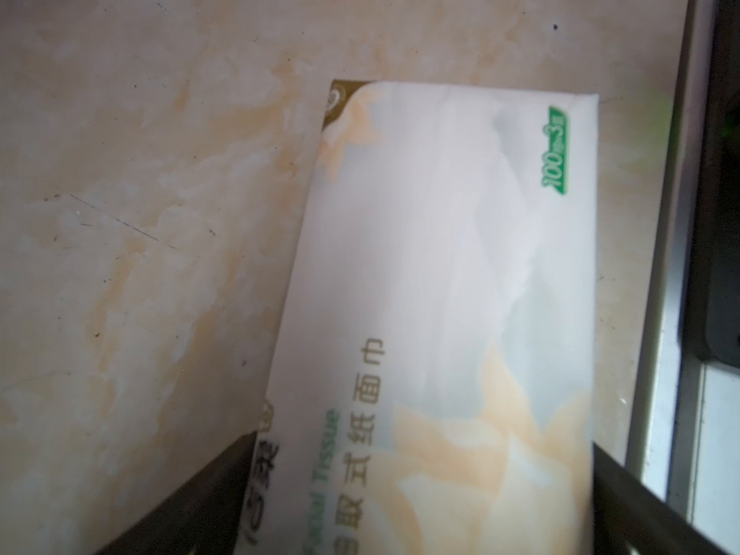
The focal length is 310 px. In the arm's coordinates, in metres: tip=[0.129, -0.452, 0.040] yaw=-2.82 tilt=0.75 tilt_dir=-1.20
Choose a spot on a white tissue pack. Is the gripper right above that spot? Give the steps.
White tissue pack: pixel (422, 447)
Spot straight below the gripper: (410, 450)
Gap right in the image: about 0.004 m
Gap up in the image: about 0.006 m
Image right, in the arm's axes = (cos(yaw), sin(yaw)) = (cos(-2.82), sin(-2.82)) = (-0.949, -0.316)
Image up, in the arm's axes = (-sin(yaw), cos(yaw)) = (0.316, -0.949)
Move = gap right * image right + gap up * image up = 0.004 * (-0.949, -0.316) + 0.006 * (0.316, -0.949) = (-0.002, -0.007) m
Target = tip + move = (0.129, -0.452) + (-0.002, -0.007) = (0.127, -0.459) m
Length of the move = sqrt((-0.002)^2 + (-0.007)^2) = 0.007 m
Lined up (within 0.02 m)? 0.007 < 0.02, so yes
